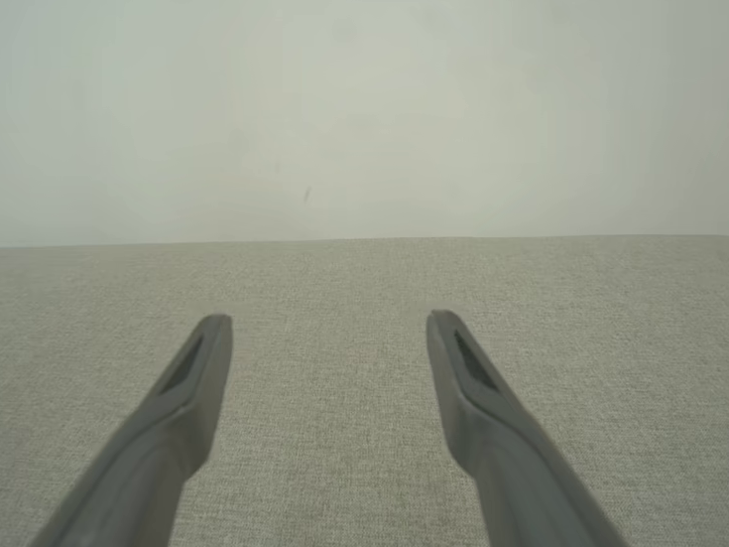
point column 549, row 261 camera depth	40.3 centimeters
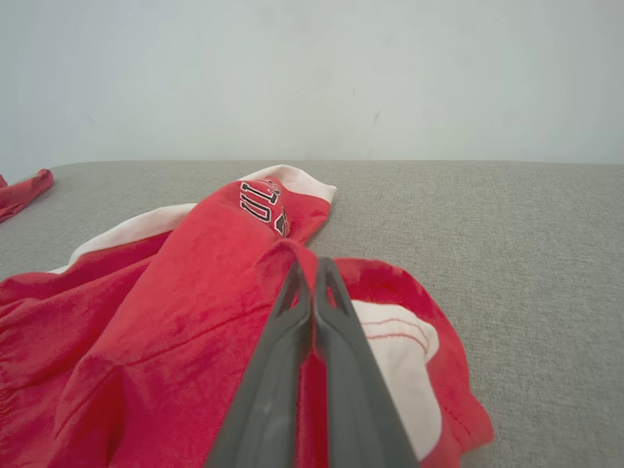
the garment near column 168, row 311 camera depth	14.3 centimeters
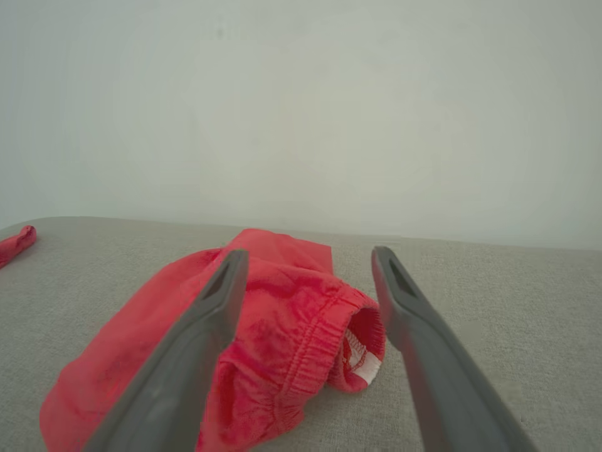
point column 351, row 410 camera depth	18.3 centimeters
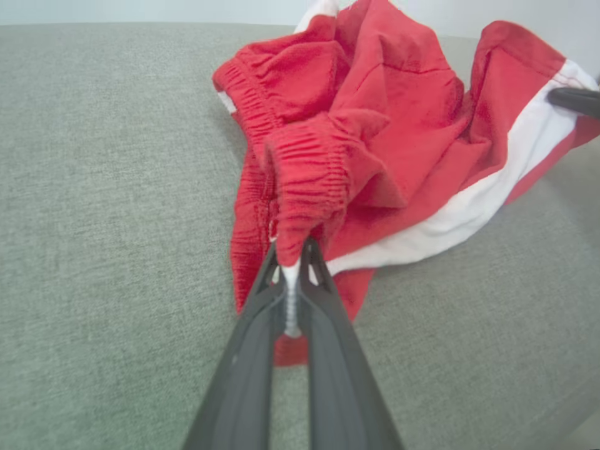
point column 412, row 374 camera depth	14.5 centimeters
